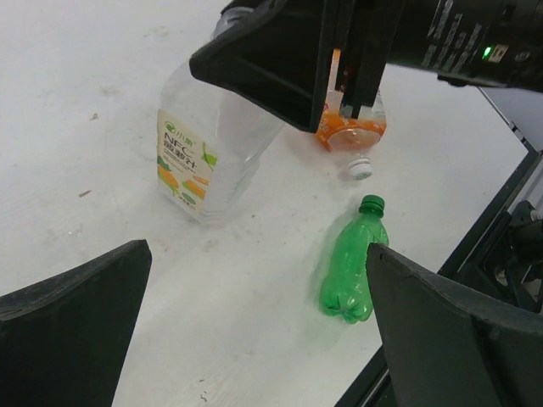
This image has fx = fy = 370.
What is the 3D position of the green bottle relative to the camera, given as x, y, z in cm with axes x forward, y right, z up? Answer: (39.4, 8.1, -9.7)
